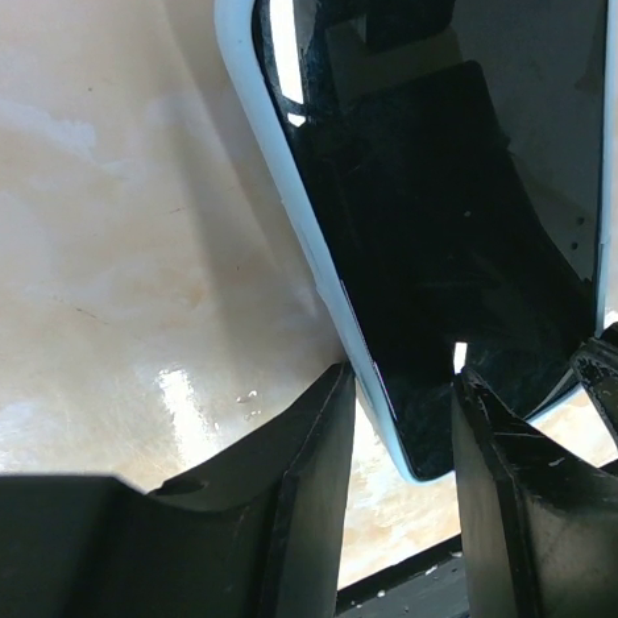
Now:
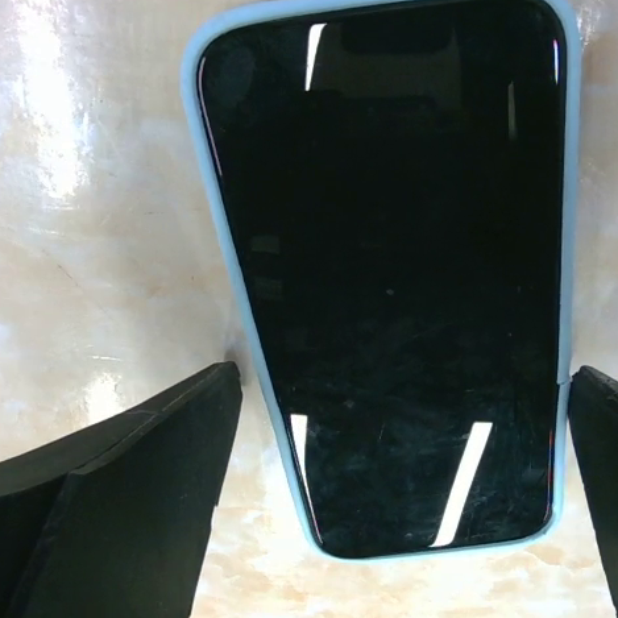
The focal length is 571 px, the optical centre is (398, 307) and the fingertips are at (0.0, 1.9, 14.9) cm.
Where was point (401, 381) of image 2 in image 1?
[479, 295]
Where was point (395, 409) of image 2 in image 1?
[476, 325]
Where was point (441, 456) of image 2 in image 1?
[513, 349]
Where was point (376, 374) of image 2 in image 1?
[457, 300]
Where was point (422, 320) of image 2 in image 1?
[494, 233]
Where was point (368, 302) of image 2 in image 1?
[447, 231]
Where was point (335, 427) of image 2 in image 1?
[423, 366]
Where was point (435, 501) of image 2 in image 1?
[511, 392]
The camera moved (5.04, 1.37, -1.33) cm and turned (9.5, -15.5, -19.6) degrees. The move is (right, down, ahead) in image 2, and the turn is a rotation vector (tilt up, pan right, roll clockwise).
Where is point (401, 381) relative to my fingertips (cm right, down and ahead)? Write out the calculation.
In image 1: (479, 295)
Lens distortion: small
Without the rotation = (479, 295) rotated by (-9.5, 15.5, 19.6) degrees = (629, 451)
Disparity in x = 629 - 401 = 228 px
Pixels from centre = 629 - 398 = 231 px
Depth = (focal length × move right - pixels from centre × move ahead) / disparity = (571 × 5.04 - 231 × (-1.33)) / 228 = (2877.84 - (-307.23)) / 228 = 3185.07 / 228 = 14.0 cm
Right of the camera = (x - centre x) × depth / focal length = (401 - 398) × 14.0 / 571 = 0.1 cm
Down from the camera = (y - centre y) × depth / focal length = (381 - 307) × 14.0 / 571 = 1.8 cm
Offset = (right, down, depth) - fingertips = (0.1, 1.8, 14.0) - (0.0, 1.9, 14.9) = (0.1, -0.1, -0.9) cm
Would closing now pinch that exact spot? yes
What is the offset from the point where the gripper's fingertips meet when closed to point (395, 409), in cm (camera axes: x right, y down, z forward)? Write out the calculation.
In image 1: (476, 325)
Lens distortion: small
Without the rotation = (476, 325) rotated by (-9.5, 15.5, 19.6) degrees = (616, 481)
Disparity in x = 616 - 395 = 221 px
Pixels from centre = 616 - 398 = 218 px
Depth = (focal length × move right - pixels from centre × move ahead) / disparity = (571 × 5.04 - 218 × (-1.33)) / 221 = (2877.84 - (-289.94)) / 221 = 3167.78 / 221 = 14.3 cm
Right of the camera = (x - centre x) × depth / focal length = (395 - 398) × 14.3 / 571 = -0.1 cm
Down from the camera = (y - centre y) × depth / focal length = (409 - 307) × 14.3 / 571 = 2.6 cm
Offset = (right, down, depth) - fingertips = (-0.1, 2.6, 14.3) - (0.0, 1.9, 14.9) = (-0.1, 0.7, -0.6) cm
Would closing now pinch that exact spot? yes
